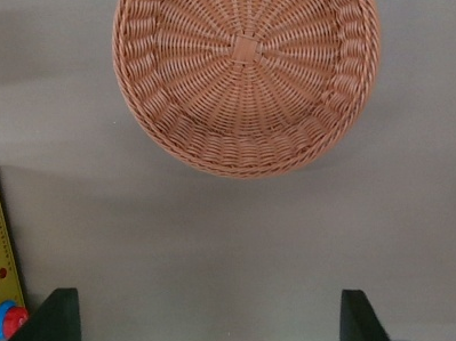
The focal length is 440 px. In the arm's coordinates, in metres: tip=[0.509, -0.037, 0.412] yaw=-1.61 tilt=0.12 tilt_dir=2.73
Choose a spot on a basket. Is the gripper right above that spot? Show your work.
Basket: at (246, 40)
Spot straight below the gripper: (248, 106)
Gap right in the image ≈ -0.002 m
Gap up in the image ≈ 0.080 m
Image right, in the arm's axes = (cos(yaw), sin(yaw)) = (cos(-1.61), sin(-1.61)) = (-0.039, -0.999)
Image up, in the arm's axes = (-sin(yaw), cos(yaw)) = (0.999, -0.039)
Move = gap right × image right + gap up × image up = -0.002 × (-0.039, -0.999) + 0.080 × (0.999, -0.039) = (0.080, -0.001) m
Goal = tip + move = (0.509, -0.037) + (0.080, -0.001) = (0.589, -0.038) m
Distance to move = √(0.080² + (-0.001)²) = 0.080 m
Lined up (within 0.02 m)? 0.080 ≥ 0.02, so no
